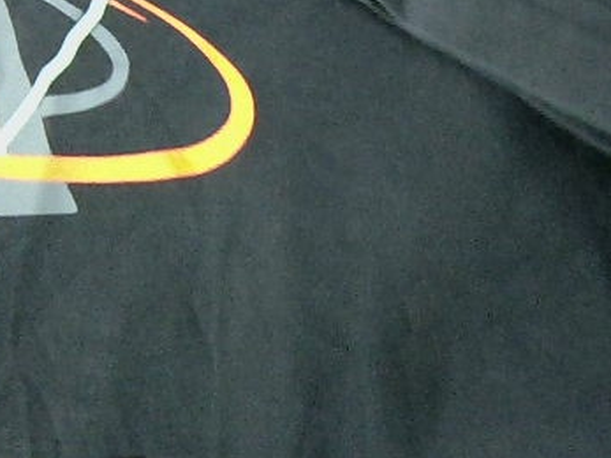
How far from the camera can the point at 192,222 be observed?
22.0 cm

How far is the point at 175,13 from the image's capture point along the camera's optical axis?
226mm

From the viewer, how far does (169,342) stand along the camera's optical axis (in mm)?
218

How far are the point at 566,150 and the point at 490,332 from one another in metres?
0.048

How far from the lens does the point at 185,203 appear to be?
221mm

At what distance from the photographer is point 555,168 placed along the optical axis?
0.199m

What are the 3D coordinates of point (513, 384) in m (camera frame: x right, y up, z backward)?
(0.050, -0.038, -0.199)

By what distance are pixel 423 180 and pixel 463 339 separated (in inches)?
1.60

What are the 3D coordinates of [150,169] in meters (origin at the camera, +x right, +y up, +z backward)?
(-0.043, 0.016, -0.224)

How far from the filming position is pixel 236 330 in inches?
8.44

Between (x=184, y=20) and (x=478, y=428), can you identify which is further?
(x=184, y=20)

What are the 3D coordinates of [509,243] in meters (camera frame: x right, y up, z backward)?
(0.050, -0.004, -0.201)

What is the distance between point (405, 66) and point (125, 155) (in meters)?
0.081

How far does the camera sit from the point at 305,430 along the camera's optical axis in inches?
8.23

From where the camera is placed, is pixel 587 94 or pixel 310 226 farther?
pixel 310 226

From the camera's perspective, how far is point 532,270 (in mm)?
199

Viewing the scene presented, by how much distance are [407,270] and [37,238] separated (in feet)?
0.338

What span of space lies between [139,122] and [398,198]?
0.247 feet

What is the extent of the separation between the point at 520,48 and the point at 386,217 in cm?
5.3

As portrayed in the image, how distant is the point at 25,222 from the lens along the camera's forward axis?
0.754 feet
